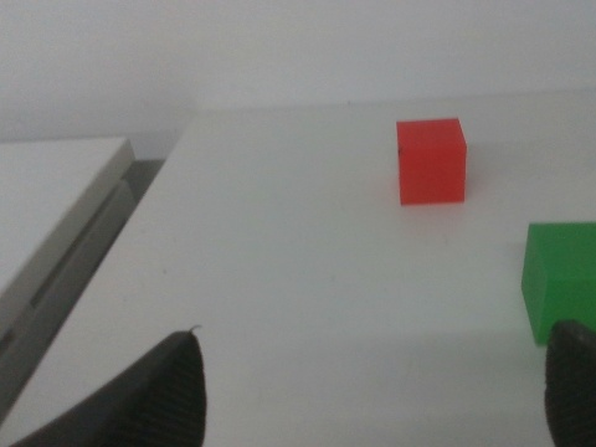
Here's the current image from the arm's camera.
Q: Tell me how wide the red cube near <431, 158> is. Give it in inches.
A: 2.0 in
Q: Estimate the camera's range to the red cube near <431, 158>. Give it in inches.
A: 16.4 in
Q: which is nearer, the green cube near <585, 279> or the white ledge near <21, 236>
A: the green cube
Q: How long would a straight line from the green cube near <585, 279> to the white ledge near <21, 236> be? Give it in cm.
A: 41.6 cm
